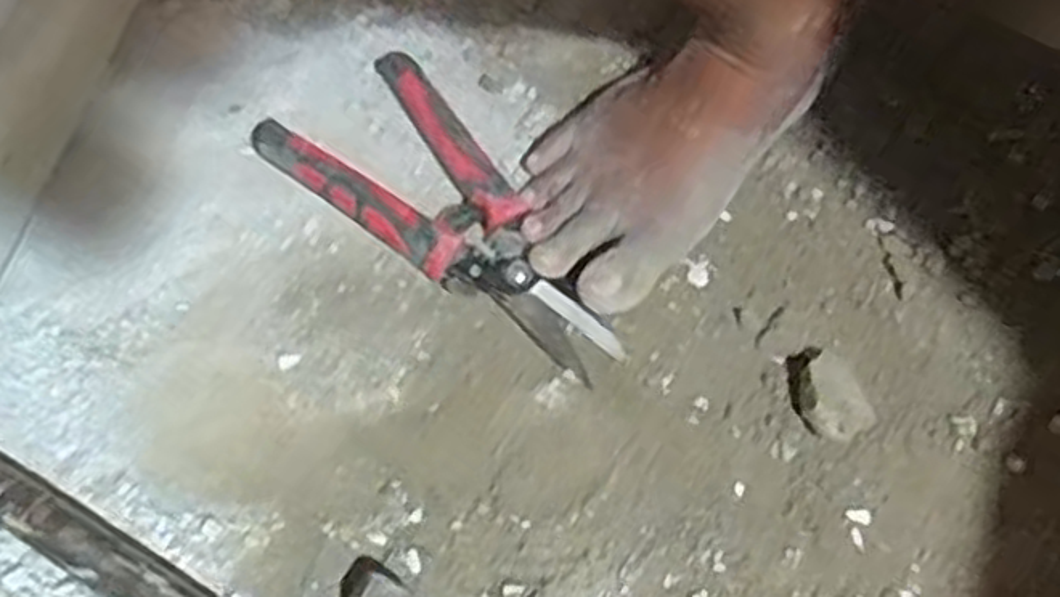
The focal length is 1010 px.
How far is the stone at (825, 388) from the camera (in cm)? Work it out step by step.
Edge pixels: (800, 351), (851, 440)
True size ≈ 4.5 cm
Size in the image = √((851 − 800)² + (440 − 351)²) = 103 px
Distance from the camera = focal length × true size / size in the image = 1010 × 4.5 / 103 = 44.1 cm
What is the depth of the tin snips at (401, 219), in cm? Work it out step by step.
Edge pixels: (251, 135), (590, 380)
True size ≈ 20.2 cm
Size in the image = √((590 − 251)² + (380 − 135)²) = 418 px
Distance from the camera = focal length × true size / size in the image = 1010 × 20.2 / 418 = 48.8 cm
